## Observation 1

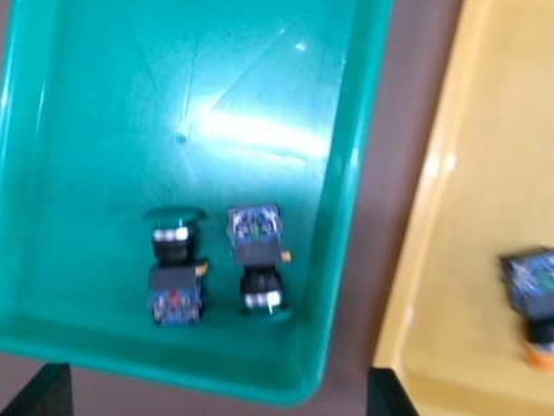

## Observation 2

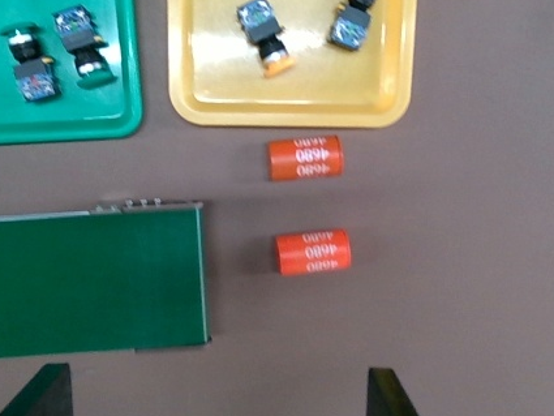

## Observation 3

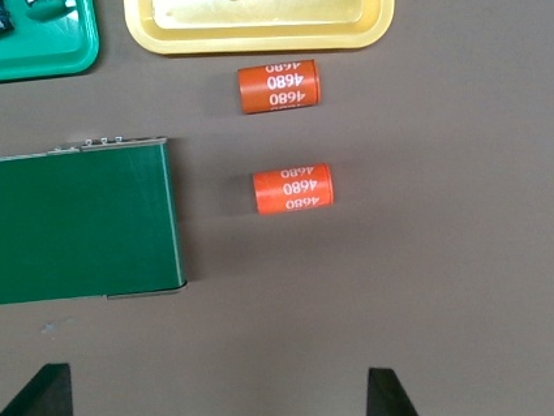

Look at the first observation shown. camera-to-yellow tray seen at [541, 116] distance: 35.1 cm.
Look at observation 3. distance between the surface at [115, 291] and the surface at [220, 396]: 22.0 cm.
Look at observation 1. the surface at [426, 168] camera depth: 32.9 cm.
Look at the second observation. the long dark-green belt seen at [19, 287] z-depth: 51.2 cm.
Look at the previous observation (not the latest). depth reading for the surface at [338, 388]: 65.7 cm.
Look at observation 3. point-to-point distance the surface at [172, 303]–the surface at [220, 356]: 9.2 cm.
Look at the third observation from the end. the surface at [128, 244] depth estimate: 36.3 cm.
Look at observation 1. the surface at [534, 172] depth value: 35.5 cm.
